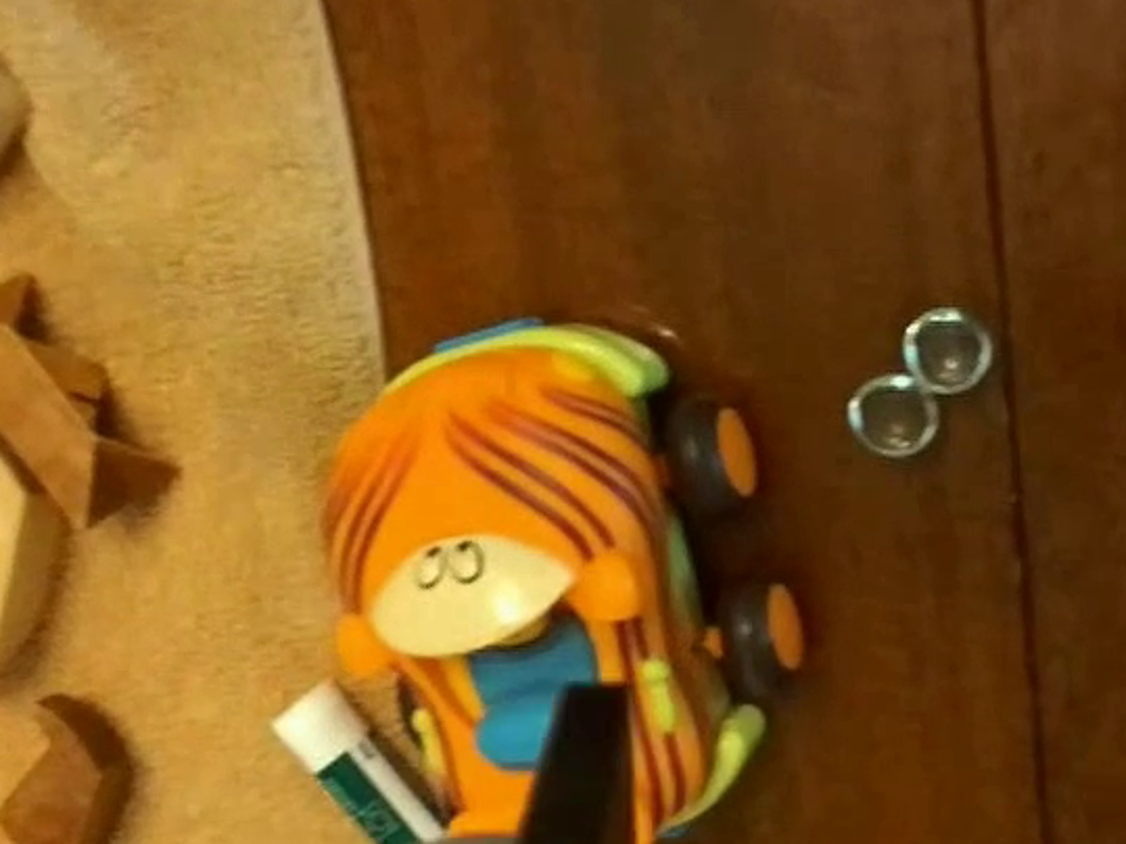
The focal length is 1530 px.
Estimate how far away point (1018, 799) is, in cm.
36.4
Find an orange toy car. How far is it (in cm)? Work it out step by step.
Pixel: (506, 544)
Endpoints: (341, 654), (691, 556)
Span in pixels = √((691 − 341)² + (654 − 556)²) = 363 px
Real span ≈ 7.9 cm
Distance = focal length × real span ÷ span in pixels = 1530 × 7.9 ÷ 363 = 33.3 cm
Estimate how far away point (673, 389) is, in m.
0.359
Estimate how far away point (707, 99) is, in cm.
33.9
